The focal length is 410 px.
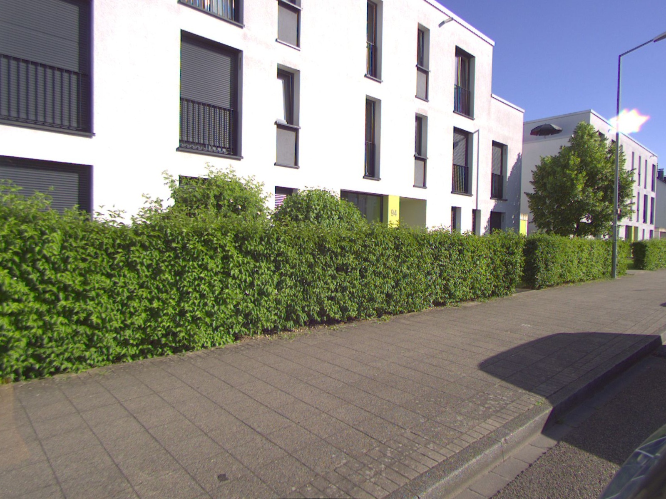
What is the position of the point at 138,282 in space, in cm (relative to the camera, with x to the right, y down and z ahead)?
(-211, 35, 440)

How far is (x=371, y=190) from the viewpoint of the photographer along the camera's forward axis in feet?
40.1

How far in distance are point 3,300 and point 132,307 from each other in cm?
111

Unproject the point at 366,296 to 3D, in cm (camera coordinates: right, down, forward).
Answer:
(55, 75, 686)

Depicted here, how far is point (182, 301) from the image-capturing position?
4646 millimetres

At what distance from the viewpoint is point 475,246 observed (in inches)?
358

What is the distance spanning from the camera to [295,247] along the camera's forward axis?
577 centimetres

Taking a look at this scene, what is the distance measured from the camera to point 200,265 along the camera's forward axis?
487 cm

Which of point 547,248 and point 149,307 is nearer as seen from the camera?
point 149,307

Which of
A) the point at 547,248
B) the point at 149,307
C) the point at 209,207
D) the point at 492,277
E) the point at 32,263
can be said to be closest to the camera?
the point at 32,263

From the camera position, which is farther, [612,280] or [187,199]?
[612,280]

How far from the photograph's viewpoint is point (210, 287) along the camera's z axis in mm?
4894

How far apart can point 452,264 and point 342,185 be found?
4.17 m

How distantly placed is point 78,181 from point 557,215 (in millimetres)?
17168

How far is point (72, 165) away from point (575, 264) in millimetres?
14124

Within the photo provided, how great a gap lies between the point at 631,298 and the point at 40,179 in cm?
1286

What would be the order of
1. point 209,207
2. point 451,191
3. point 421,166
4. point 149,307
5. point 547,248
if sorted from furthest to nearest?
point 451,191 → point 421,166 → point 547,248 → point 209,207 → point 149,307

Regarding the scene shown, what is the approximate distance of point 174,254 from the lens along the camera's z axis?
4640mm

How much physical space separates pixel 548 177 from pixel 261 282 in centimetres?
1665

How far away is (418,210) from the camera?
14.5 metres

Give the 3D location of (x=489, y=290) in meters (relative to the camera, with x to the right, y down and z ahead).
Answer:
(3.61, 0.91, 9.72)

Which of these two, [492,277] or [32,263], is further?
[492,277]

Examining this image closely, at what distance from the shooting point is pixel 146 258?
4338 mm
